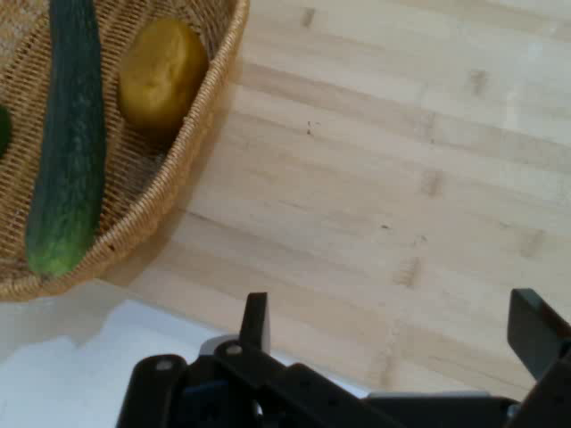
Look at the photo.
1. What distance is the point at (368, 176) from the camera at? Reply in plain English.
Depth: 404 mm.
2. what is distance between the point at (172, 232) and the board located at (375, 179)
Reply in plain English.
About 156 mm.
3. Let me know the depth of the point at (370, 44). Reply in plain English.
Around 451 mm.
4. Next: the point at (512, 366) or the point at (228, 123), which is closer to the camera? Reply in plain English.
The point at (512, 366) is nearer.
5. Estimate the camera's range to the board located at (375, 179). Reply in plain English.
Close to 402 mm.
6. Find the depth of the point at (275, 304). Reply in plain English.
That's 372 mm.
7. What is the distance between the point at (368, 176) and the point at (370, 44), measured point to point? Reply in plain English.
About 123 mm, straight-line.
